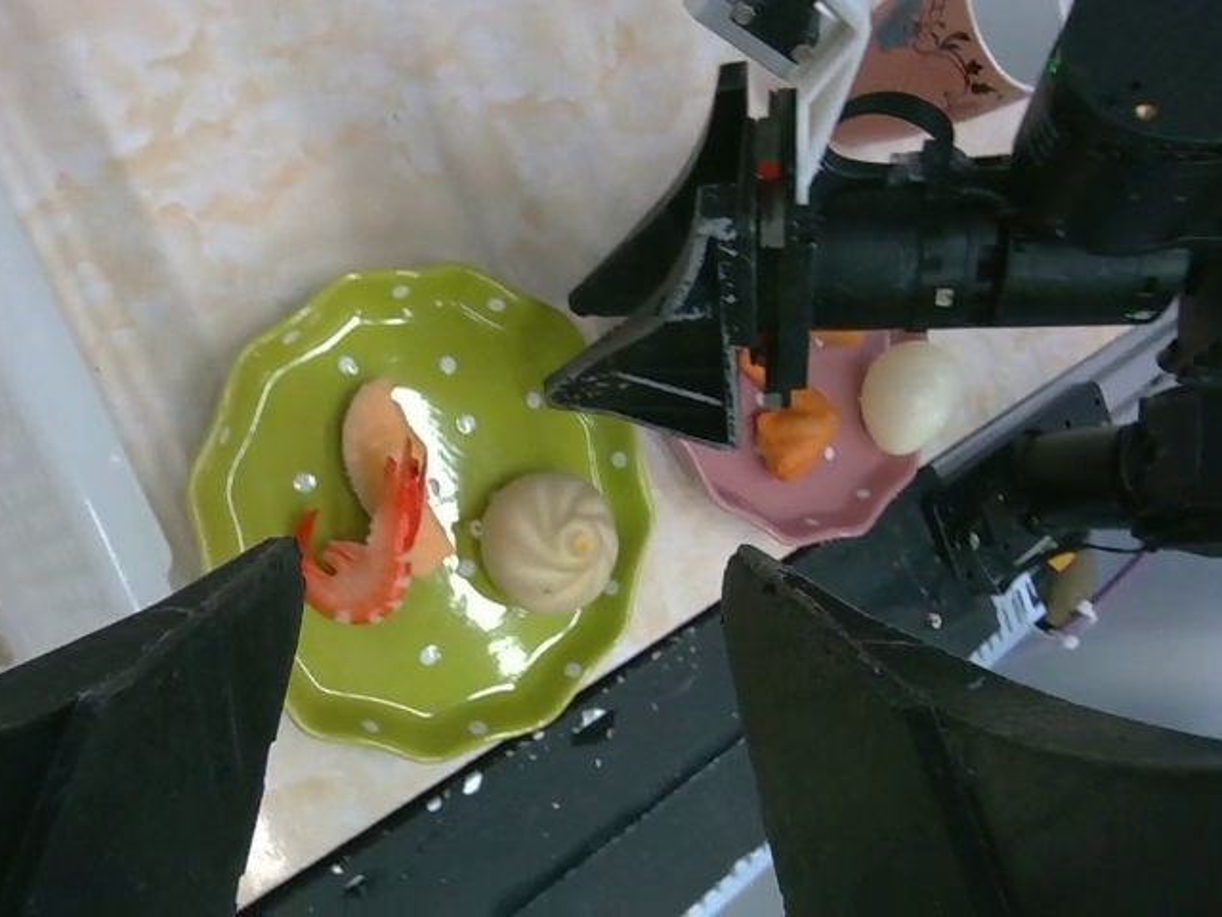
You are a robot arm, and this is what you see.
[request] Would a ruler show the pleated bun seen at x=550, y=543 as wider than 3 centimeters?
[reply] Yes
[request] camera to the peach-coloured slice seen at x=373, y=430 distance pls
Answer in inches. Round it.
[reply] 12 inches
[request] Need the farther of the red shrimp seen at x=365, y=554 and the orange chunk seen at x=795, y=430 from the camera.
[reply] The orange chunk
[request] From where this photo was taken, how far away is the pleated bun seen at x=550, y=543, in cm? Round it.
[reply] 32 centimeters
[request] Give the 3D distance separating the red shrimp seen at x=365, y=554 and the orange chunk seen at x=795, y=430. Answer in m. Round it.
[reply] 0.22 meters
